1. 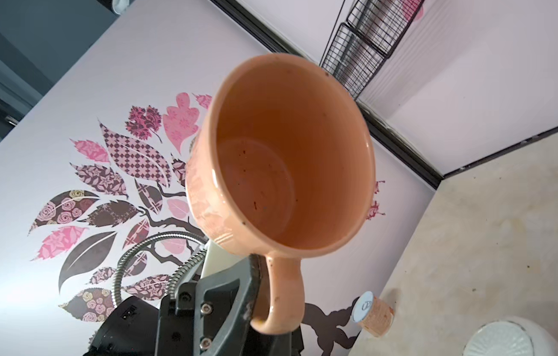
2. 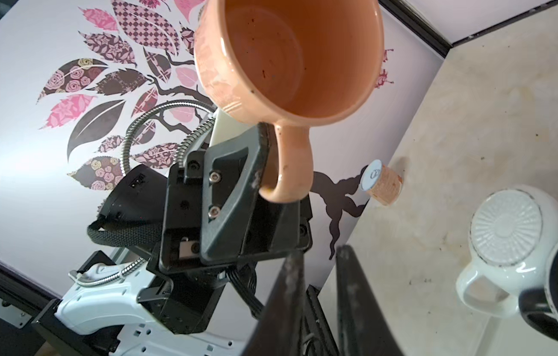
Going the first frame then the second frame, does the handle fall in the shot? no
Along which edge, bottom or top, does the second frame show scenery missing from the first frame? bottom
